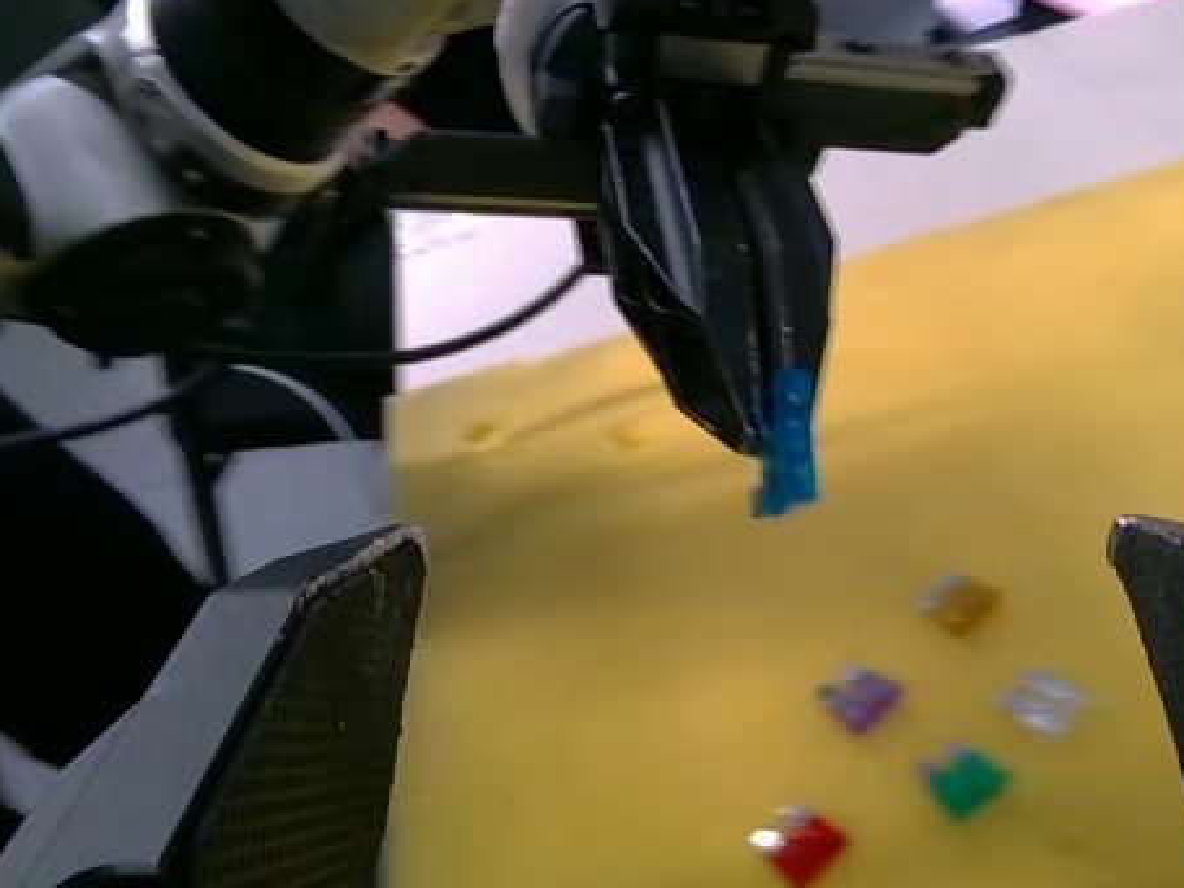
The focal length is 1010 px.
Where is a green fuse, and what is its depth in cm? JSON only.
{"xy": [967, 777], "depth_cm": 26.3}
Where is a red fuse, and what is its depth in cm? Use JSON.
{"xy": [803, 842], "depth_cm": 25.7}
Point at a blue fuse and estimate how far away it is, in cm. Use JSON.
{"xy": [788, 447], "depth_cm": 13.3}
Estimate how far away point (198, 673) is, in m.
0.067
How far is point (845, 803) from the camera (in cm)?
26.4
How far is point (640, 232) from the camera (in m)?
0.158
